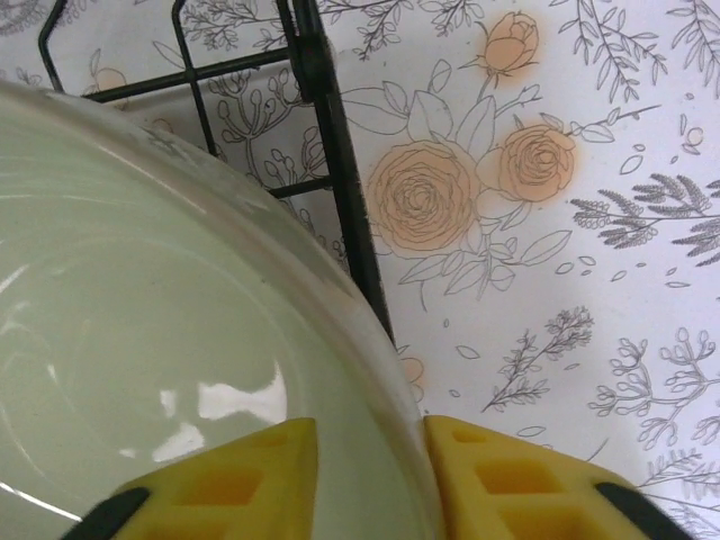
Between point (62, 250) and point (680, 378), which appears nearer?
point (62, 250)

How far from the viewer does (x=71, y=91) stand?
0.455ft

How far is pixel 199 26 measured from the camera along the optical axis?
13.6 centimetres

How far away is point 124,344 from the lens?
13.7cm

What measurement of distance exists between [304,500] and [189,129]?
0.391 ft

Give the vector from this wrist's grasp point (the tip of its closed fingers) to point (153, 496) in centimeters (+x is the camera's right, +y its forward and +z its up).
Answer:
(-3.1, -3.2, 0.4)

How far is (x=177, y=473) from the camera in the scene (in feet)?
0.220

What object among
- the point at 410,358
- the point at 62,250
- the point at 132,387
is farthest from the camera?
the point at 410,358

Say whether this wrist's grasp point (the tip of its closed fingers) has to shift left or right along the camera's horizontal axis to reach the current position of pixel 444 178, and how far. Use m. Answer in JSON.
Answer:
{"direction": "right", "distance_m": 0.027}

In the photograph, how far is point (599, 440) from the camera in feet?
0.590

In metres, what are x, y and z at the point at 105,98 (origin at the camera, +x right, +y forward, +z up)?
(-0.083, 0.139, 0.055)

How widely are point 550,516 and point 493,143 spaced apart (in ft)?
0.394

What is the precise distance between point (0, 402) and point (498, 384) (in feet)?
0.566

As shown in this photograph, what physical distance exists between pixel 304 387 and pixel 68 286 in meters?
0.076

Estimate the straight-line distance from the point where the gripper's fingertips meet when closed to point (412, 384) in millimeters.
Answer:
79

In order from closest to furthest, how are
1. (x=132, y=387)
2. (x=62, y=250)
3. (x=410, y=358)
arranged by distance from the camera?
(x=62, y=250) < (x=132, y=387) < (x=410, y=358)

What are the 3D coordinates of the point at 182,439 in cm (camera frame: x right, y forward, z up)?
(-6.2, 14.9, -5.8)

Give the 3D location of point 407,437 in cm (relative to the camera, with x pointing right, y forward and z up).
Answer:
(0.7, 7.0, -2.7)

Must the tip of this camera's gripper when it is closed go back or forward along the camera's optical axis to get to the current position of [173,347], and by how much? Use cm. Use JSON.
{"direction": "forward", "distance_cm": 4.5}

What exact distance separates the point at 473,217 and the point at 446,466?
102 millimetres

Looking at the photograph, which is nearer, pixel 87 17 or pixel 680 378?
pixel 87 17

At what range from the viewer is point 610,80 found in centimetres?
14.6

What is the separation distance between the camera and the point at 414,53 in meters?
0.141

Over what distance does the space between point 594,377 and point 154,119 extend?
18.6 centimetres

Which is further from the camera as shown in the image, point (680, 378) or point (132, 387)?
point (680, 378)

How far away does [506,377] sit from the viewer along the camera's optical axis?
0.171 m

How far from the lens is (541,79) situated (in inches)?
5.70
